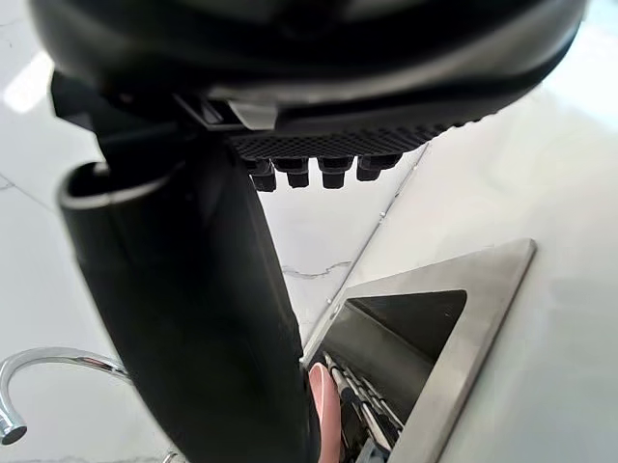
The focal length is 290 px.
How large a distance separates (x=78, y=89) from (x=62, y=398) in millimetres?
672

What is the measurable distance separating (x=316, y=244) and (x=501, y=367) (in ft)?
1.629

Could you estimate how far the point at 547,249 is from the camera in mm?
137

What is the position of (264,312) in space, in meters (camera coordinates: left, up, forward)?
(0.010, -0.016, 0.062)

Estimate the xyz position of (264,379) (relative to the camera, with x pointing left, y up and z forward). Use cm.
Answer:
(1.1, -3.2, 6.5)

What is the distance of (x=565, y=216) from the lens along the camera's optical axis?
0.141 metres

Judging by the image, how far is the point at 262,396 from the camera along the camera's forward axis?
0.219 ft

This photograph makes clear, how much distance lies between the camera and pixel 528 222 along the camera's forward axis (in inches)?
6.45

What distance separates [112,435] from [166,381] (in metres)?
0.632

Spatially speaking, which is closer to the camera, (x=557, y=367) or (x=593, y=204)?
(x=557, y=367)

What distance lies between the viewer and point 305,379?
0.086 meters

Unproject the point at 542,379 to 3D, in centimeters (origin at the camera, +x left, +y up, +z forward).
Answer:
(-7.9, -4.9, 9.9)

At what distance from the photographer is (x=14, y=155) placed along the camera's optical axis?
530 mm

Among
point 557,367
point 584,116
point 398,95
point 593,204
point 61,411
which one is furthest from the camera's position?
point 61,411

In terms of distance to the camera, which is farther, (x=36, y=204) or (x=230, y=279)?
(x=36, y=204)

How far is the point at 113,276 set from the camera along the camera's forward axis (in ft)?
0.156

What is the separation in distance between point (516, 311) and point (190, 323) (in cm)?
13.6

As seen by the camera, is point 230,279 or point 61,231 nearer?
point 230,279

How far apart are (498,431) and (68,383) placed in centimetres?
66.2

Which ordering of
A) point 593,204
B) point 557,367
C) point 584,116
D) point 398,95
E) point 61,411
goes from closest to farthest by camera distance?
point 398,95, point 557,367, point 593,204, point 584,116, point 61,411

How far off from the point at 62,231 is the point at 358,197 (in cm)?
56.9

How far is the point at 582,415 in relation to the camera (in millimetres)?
81

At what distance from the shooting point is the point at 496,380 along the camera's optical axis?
11.5cm
